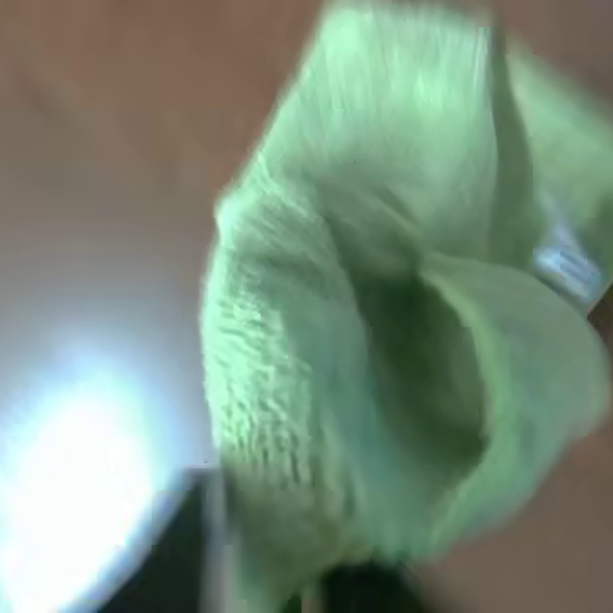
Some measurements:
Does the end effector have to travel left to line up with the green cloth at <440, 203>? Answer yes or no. No
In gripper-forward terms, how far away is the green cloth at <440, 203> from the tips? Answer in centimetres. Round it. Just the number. 18
